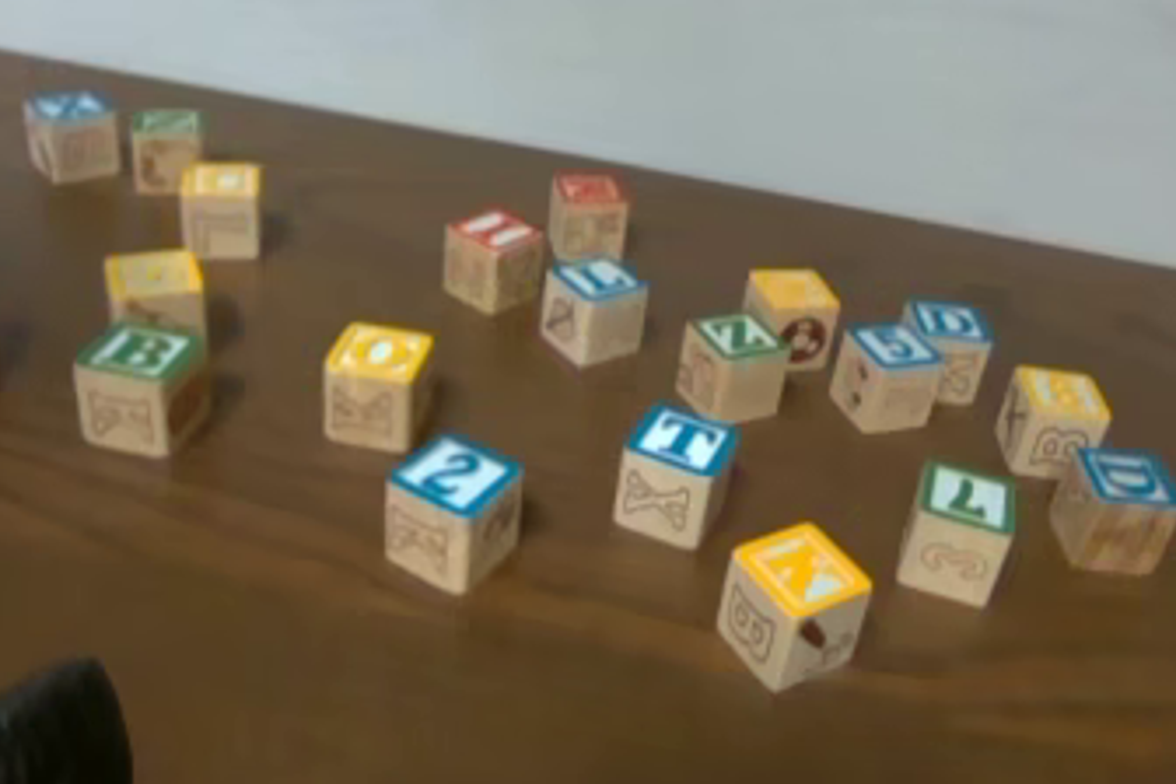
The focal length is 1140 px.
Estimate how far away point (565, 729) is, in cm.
29.7
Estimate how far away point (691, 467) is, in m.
0.35
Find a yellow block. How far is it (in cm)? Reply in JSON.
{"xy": [806, 572], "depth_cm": 31.3}
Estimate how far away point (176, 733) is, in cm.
27.9
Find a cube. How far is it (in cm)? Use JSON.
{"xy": [680, 449], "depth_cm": 35.4}
